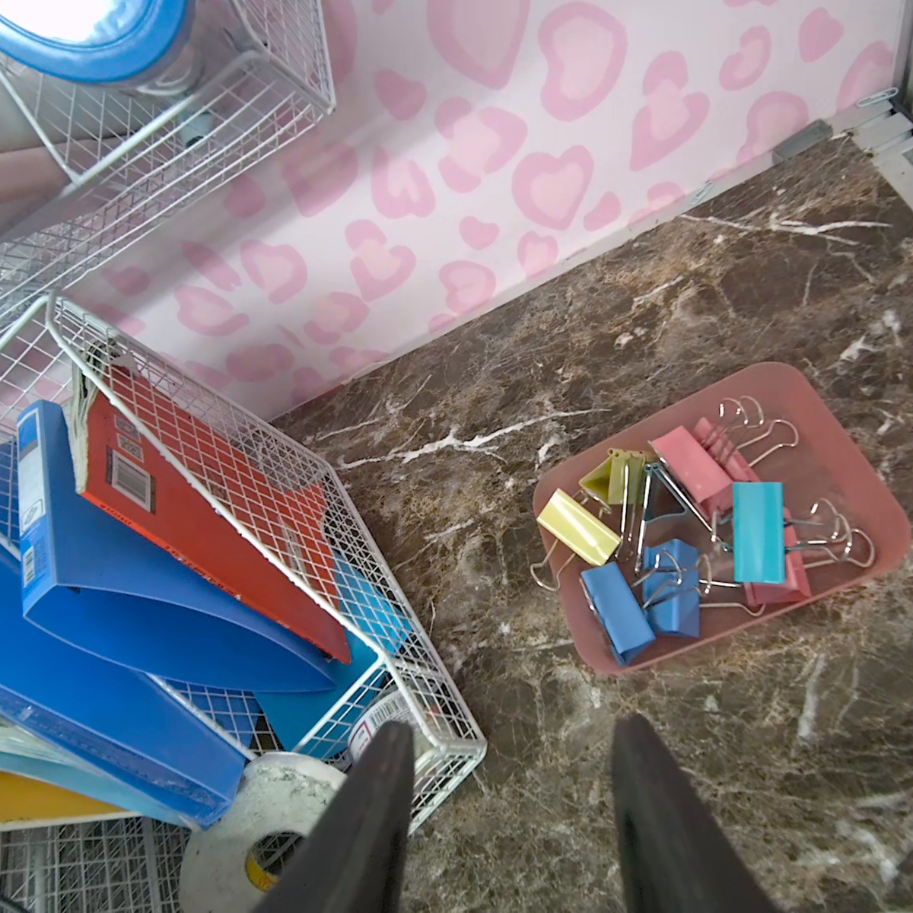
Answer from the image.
[request] From the jaws, how far left or right is the tape roll located at (290, 784)?
[reply] Left 12.7 cm.
[request] How far does the arm still need to advance before the fingertips are even with the tape roll located at (290, 784)?
[reply] Around 12.4 cm.
[request] For the tool to point directly at the tape roll located at (290, 784), does it move up or down in the camera picture?
[reply] Down.
